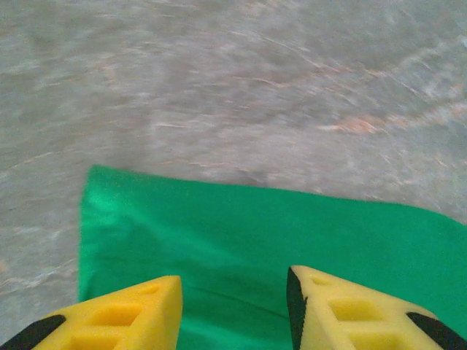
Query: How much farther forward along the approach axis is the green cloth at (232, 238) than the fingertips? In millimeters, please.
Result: The green cloth at (232, 238) is 62 mm ahead.
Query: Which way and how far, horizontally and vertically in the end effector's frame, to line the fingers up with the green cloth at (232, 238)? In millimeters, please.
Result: Shift 1 mm to the left and 31 mm down.
